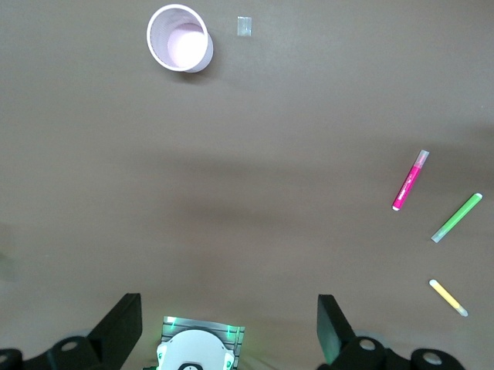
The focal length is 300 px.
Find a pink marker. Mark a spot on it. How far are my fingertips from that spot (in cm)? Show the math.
Where the fingertips would meet: pixel (230, 301), depth ≈ 16.4 cm
Pink marker: pixel (410, 180), depth ≈ 59.7 cm
Forward = object depth - fingertip depth = 59.7 - 16.4 = 43.3 cm
Right of the fingertips ≈ 33.3 cm
Down from the fingertips ≈ -7.7 cm
Straight-line distance = √(forward² + right² + down²) = √(43.3² + 33.3² + (-7.7)²) = 55.2 cm
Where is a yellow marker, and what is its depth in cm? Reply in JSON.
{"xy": [449, 298], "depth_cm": 68.3}
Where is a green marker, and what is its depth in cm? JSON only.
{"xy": [457, 216], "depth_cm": 62.1}
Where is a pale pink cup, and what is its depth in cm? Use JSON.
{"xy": [179, 38], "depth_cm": 51.9}
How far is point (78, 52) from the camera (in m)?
0.531
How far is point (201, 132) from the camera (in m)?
0.575
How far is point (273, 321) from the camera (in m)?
0.711
